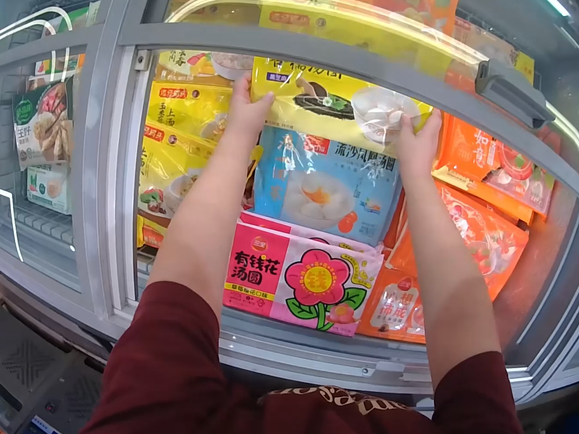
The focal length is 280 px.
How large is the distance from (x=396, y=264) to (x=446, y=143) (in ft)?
0.704

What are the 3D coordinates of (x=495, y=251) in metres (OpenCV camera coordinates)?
(0.377, 0.057, 0.396)

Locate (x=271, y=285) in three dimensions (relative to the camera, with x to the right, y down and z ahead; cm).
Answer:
(-3.1, 11.8, 46.8)

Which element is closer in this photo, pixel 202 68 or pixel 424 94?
pixel 424 94

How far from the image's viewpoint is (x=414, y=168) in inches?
13.43

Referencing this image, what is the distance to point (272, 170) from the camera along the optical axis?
0.457 metres

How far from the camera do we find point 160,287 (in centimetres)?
20.6

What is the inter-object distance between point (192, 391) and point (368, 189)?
38.7 centimetres

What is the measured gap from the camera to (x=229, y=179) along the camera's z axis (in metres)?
0.318

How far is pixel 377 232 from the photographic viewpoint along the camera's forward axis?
0.468 m

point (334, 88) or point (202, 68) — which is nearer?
point (334, 88)

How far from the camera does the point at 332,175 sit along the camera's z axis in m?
0.446

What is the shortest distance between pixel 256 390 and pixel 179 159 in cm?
36.8

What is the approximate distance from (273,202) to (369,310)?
0.859 feet

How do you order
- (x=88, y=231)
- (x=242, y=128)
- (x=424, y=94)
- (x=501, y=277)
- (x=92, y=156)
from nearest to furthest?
1. (x=424, y=94)
2. (x=92, y=156)
3. (x=88, y=231)
4. (x=242, y=128)
5. (x=501, y=277)

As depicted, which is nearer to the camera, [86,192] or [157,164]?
[86,192]

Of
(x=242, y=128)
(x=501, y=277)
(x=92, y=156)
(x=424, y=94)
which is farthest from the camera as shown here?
(x=501, y=277)

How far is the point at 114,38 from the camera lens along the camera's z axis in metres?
0.168

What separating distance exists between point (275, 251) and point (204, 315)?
0.247 m

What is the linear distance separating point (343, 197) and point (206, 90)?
12.54 inches

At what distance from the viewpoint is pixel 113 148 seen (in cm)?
21.6

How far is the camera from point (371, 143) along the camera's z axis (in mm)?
411

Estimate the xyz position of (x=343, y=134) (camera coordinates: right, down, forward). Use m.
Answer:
(0.085, -0.129, 0.414)
